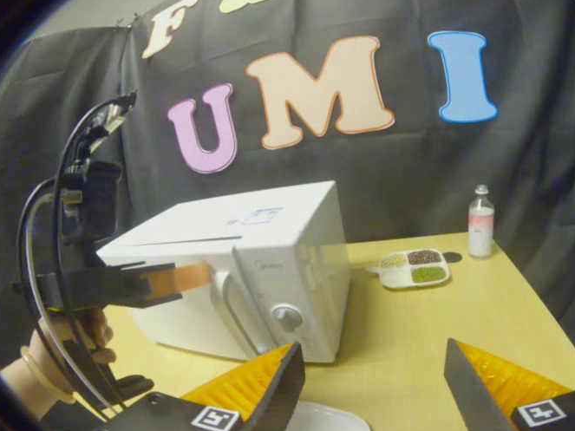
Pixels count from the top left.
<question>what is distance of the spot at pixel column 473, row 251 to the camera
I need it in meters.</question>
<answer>I'd say 0.518 meters.</answer>
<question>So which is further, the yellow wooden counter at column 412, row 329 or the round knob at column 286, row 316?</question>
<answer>That would be the yellow wooden counter.</answer>
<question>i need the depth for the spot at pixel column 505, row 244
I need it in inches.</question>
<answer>The camera is 23.7 inches from the spot at pixel column 505, row 244.</answer>
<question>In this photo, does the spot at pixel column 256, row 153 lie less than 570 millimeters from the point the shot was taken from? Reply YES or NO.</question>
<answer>NO</answer>
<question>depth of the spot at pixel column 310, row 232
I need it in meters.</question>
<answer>Looks like 0.357 meters.</answer>
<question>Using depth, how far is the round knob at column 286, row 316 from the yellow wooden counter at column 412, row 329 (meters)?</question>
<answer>About 0.226 meters, straight-line.</answer>
